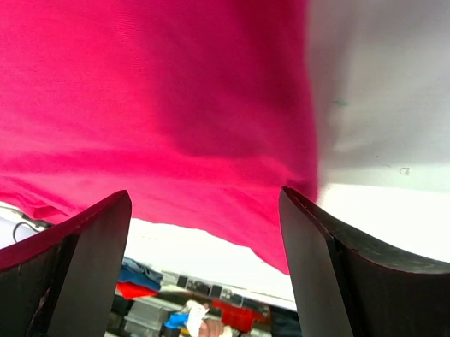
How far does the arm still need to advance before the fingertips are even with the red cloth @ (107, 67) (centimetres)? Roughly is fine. About 2 cm along the axis.
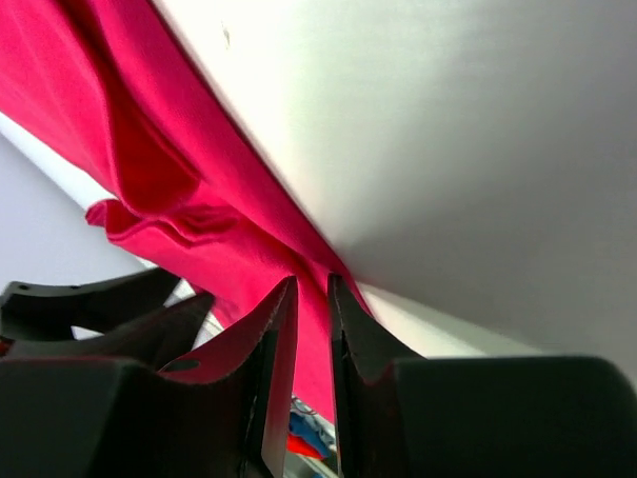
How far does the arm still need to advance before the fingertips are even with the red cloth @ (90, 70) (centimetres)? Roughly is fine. About 5 cm along the axis.
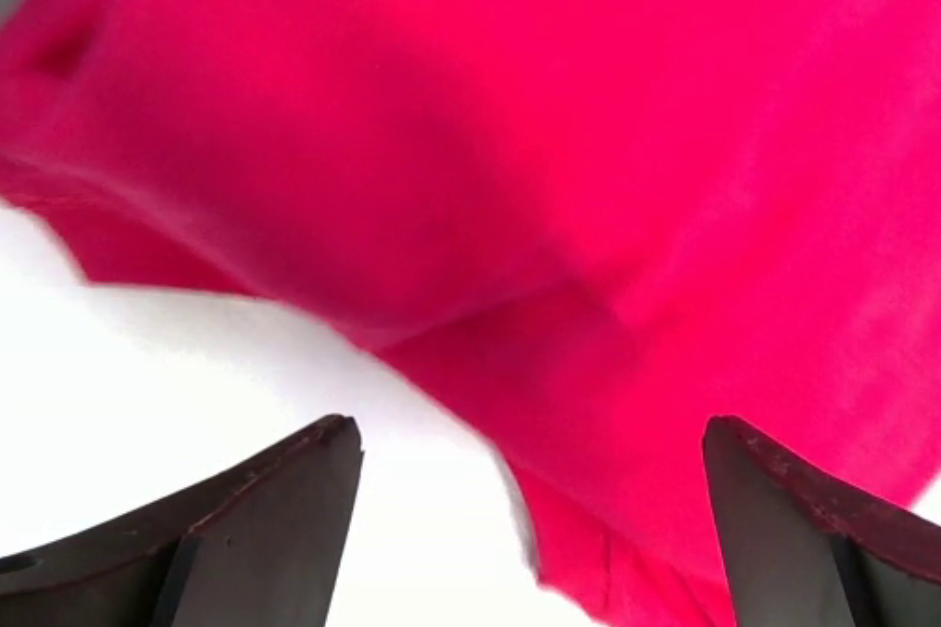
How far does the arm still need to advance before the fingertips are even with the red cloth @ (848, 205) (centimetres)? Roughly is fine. About 8 cm along the axis.
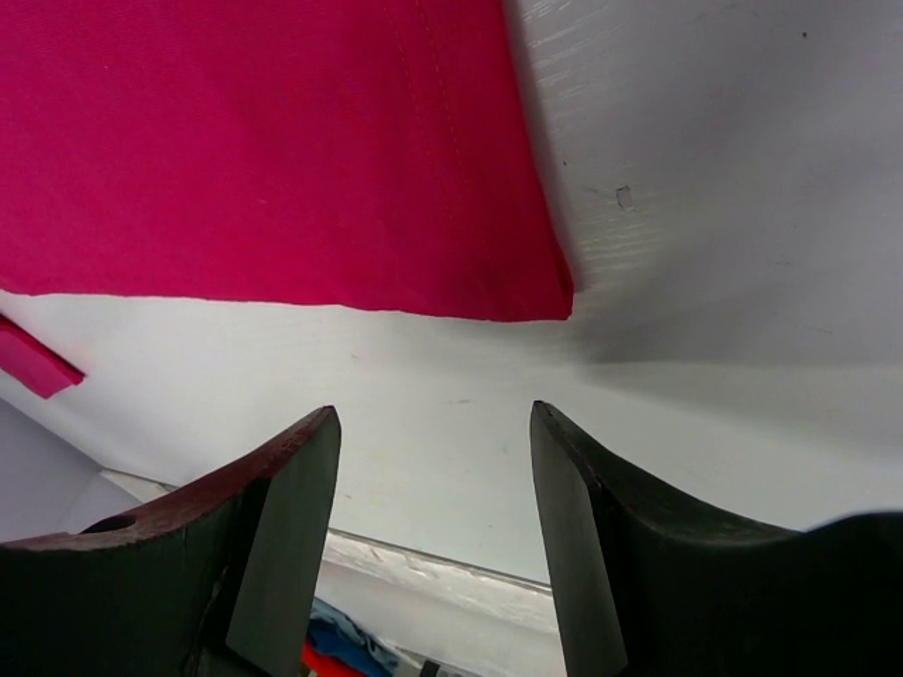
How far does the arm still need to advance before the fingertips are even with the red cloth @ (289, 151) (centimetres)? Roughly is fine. About 4 cm along the axis.
